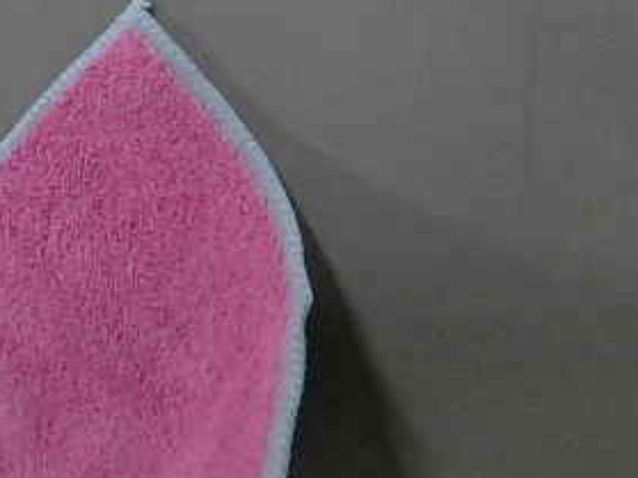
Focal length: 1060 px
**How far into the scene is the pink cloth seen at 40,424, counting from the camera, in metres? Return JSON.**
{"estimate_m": 0.307}

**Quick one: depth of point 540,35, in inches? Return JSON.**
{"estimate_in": 10.8}

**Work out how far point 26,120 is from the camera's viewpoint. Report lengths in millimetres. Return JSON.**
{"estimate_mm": 324}

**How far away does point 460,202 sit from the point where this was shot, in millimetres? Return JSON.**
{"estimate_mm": 277}

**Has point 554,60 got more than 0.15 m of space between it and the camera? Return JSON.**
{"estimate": true}

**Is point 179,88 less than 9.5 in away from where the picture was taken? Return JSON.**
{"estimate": false}

